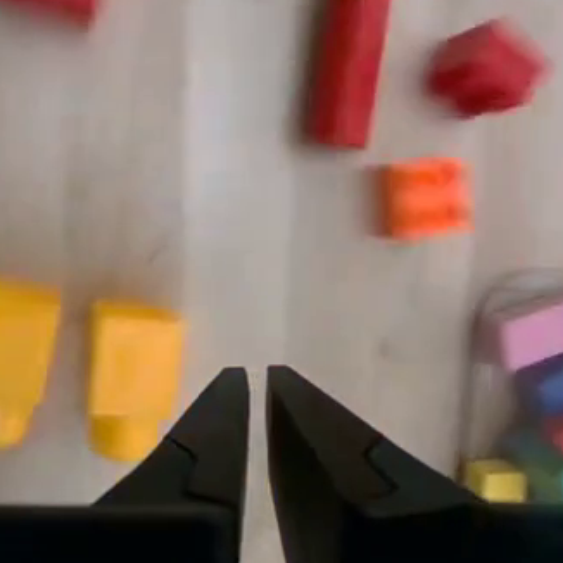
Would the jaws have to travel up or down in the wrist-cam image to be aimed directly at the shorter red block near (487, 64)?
Up.
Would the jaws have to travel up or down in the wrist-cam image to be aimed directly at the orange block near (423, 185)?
Up.
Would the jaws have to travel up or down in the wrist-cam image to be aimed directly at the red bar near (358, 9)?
Up.
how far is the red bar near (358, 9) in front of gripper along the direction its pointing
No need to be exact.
0.14 metres.
